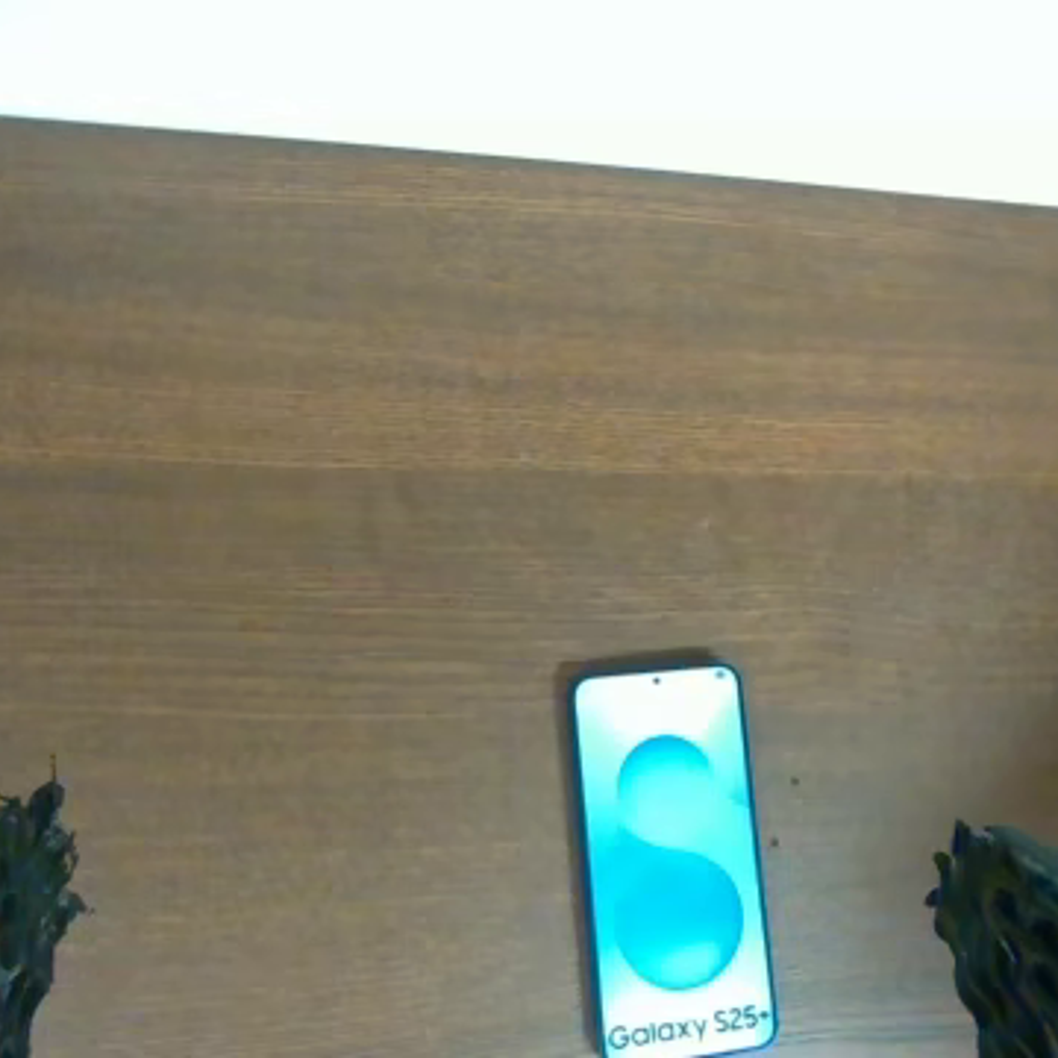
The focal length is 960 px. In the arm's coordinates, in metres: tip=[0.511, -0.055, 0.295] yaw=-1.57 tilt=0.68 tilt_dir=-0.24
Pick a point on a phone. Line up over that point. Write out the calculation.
Phone: pixel (659, 733)
Spot straight below the gripper: (374, 757)
Error right in the image ≈ 0.118 m
Error up in the image ≈ 0.011 m
Image right, in the arm's axes = (cos(yaw), sin(yaw)) = (cos(-1.57), sin(-1.57)) = (0.001, -1.000)
Image up, in the arm's axes = (-sin(yaw), cos(yaw)) = (1.000, 0.001)
Move = error right × image right + error up × image up = 0.118 × (0.001, -1.000) + 0.011 × (1.000, 0.001) = (0.011, -0.118) m
Target = tip + move = (0.511, -0.055) + (0.011, -0.118) = (0.522, -0.173) m
Length of the move = √(0.011² + (-0.118)²) = 0.119 m
Lined up already (within 0.02 m)? 0.119 ≥ 0.02, so no
